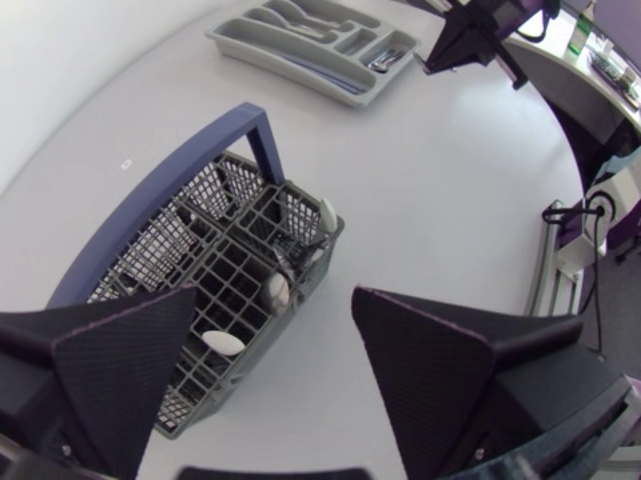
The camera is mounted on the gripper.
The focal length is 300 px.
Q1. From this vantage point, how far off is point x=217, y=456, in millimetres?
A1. The camera is 255 millimetres from point x=217, y=456.

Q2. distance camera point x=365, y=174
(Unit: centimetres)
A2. Approximately 40.6 centimetres.

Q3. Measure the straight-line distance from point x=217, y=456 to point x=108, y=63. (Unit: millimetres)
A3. Close to 759 millimetres.

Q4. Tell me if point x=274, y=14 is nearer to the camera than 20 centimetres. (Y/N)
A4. N

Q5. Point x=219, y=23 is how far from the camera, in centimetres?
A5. It's 47.5 centimetres away.

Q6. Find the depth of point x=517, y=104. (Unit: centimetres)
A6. 50.5 centimetres or so.

